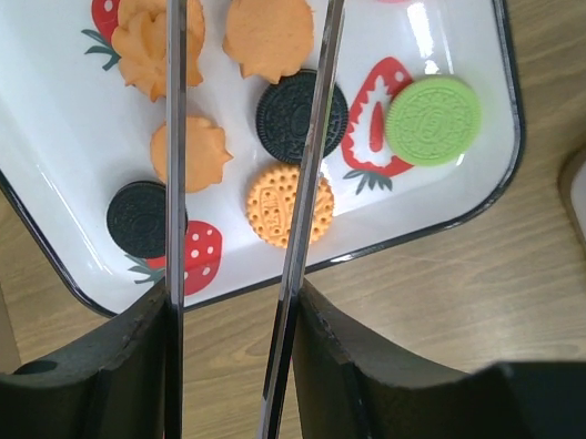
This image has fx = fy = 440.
the orange cookie at <270, 19> sideways distance from gripper (inches; positive means right) = 0.7
the tray at <48, 113> vs the black cookie at <137, 224> gripper proximity = black cookie
forward TCP travel left to the orange cookie at <270, 19> (inches) = 4.6
